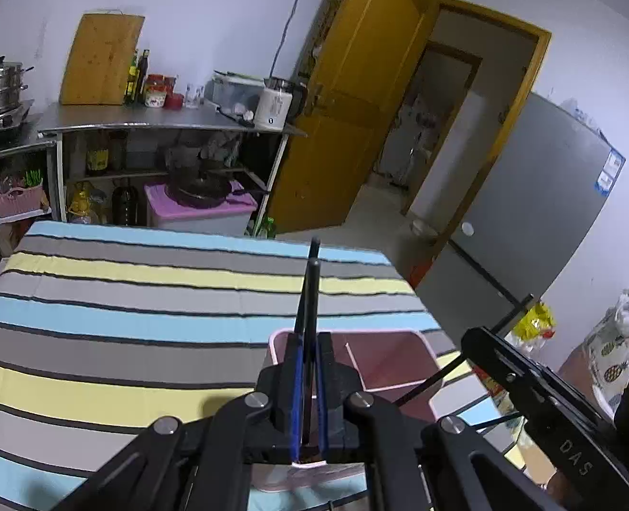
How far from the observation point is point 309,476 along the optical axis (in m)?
0.21

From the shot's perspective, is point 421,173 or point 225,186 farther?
point 421,173

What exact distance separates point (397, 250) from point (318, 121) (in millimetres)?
1296

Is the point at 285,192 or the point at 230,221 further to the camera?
the point at 285,192

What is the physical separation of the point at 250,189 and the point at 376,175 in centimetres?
240.3

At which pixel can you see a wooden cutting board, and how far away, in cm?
(100,59), 78.3 cm

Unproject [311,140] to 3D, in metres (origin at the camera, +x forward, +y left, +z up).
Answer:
(1.544, 0.013, 0.639)

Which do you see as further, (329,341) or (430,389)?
(430,389)

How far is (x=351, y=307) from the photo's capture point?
46.6cm

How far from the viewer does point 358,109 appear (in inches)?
63.37

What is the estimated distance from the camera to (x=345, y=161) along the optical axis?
1.85 meters

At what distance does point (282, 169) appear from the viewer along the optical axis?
1544 mm

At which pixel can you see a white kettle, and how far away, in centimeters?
[273, 106], 115.4 centimeters

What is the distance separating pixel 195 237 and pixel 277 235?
138.7 centimetres

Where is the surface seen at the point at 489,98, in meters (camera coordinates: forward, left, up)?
(2.164, -1.689, 1.520)

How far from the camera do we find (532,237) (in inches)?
35.91

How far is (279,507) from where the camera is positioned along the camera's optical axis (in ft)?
0.64

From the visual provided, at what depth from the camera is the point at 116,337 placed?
0.27m

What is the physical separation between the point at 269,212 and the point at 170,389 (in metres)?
1.50
